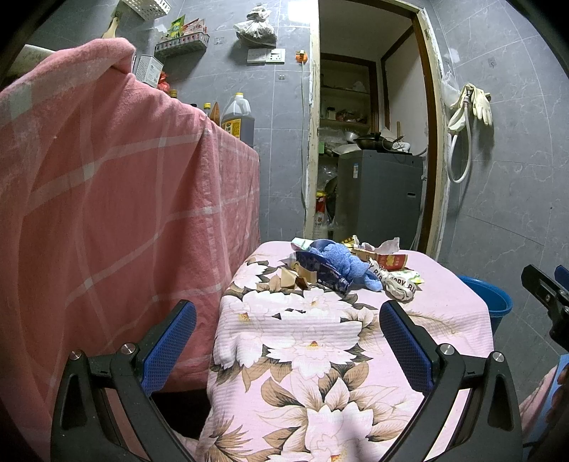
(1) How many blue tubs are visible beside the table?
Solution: There is one blue tub visible beside the table.
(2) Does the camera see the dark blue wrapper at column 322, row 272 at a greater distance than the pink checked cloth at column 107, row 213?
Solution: yes
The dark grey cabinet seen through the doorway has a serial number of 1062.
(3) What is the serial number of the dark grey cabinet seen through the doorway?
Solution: The serial number of the dark grey cabinet is 1062.
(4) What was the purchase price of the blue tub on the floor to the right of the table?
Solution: The purchase price of the tub cannot be determined from the photo.
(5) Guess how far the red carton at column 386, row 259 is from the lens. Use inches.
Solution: 14.4 inches
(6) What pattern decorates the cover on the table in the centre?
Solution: The cover is decorated with large white flowers and brown leaves on a pink background.
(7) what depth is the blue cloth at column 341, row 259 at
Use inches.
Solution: 13.1 inches
